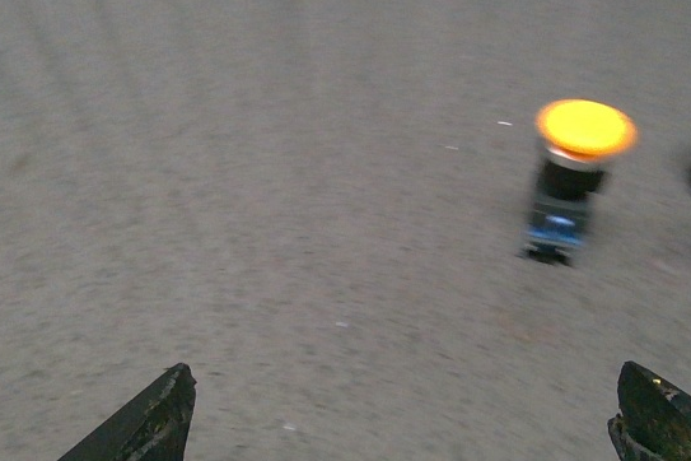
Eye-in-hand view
Prompt: Figure out the three-component gripper-frame offset to the yellow cap at x=589, y=130. Reply in plain English.
Response: It's 0.101 m right, 0.007 m up and 0.153 m forward.

